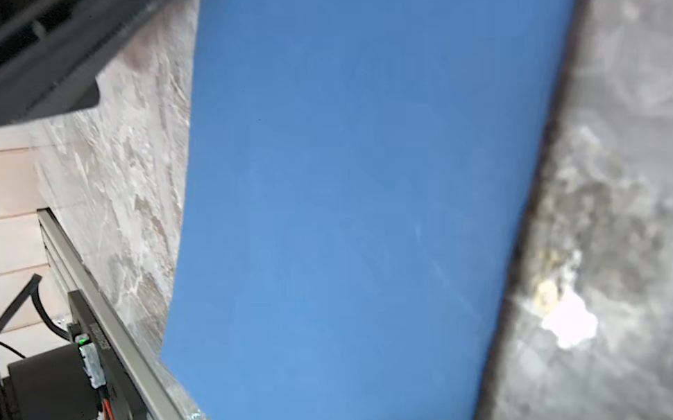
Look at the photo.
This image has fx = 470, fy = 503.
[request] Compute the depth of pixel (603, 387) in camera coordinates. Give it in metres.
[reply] 0.058 metres from the camera.
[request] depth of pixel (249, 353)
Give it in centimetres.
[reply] I'd say 13.0 centimetres.
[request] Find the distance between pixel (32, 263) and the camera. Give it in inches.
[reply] Approximately 24.4 inches.
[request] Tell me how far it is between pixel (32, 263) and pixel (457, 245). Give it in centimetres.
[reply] Best guess: 68.8 centimetres.
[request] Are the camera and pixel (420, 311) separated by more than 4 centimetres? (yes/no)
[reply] Yes
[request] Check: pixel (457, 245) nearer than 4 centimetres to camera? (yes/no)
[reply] No
